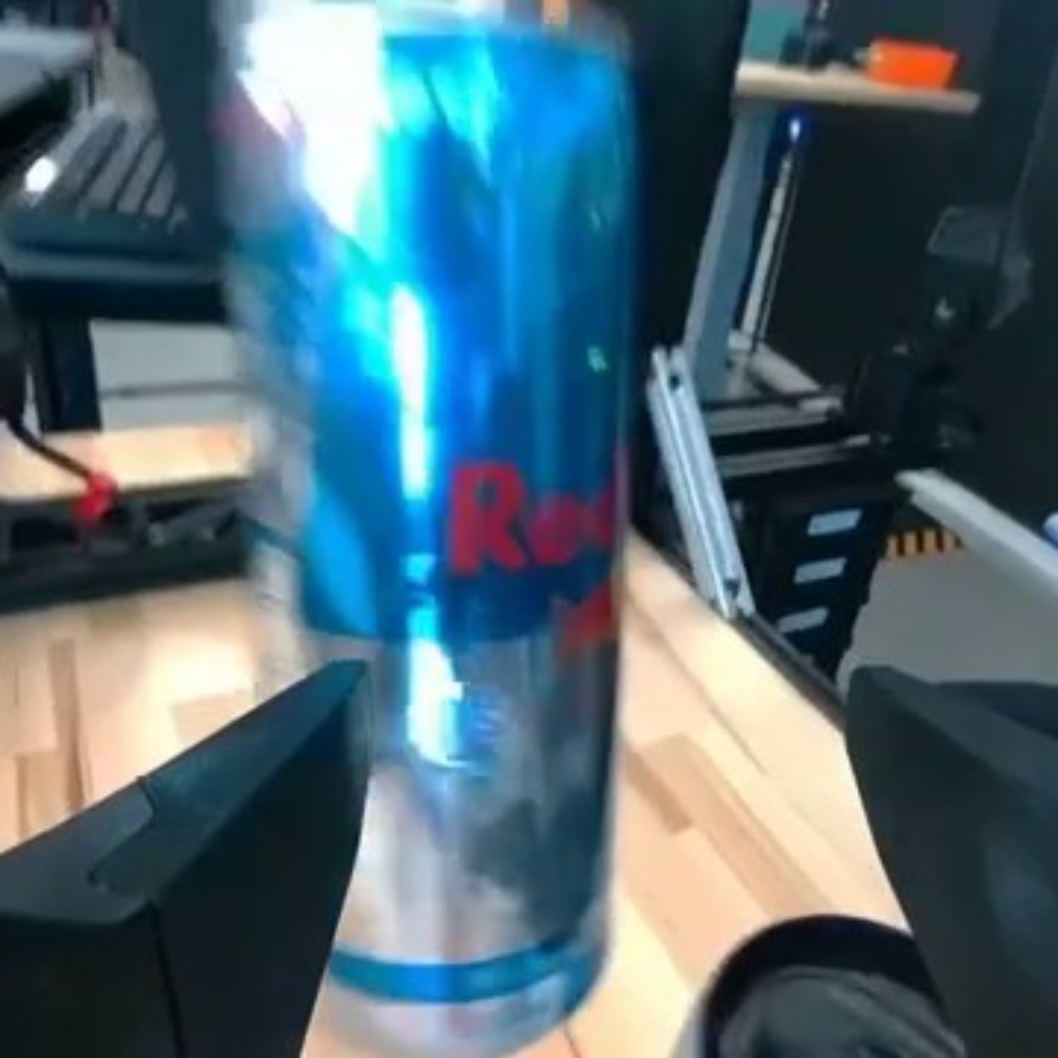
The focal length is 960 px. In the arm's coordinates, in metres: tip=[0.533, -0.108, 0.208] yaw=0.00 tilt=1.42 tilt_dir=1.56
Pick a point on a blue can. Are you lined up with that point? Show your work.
Blue can: pixel (448, 556)
Where the gripper would land if lowered straight down: (553, 1035)
Error right in the picture ≈ -0.020 m
Error up in the picture ≈ 0.012 m
Picture right, in the arm's axes = (cos(yaw), sin(yaw)) = (cos(0.00), sin(0.00)) = (1.000, 0.000)
Picture up, in the arm's axes = (-sin(yaw), cos(yaw)) = (0.000, 1.000)
Move = error right × picture right + error up × picture up = -0.020 × (1.000, 0.000) + 0.012 × (0.000, 1.000) = (-0.020, 0.012) m
New position = tip + move = (0.533, -0.108) + (-0.020, 0.012) = (0.513, -0.096) m
Distance to move = √((-0.020)² + 0.012²) = 0.023 m
Lined up (within 0.02 m)? 0.023 ≥ 0.02, so no
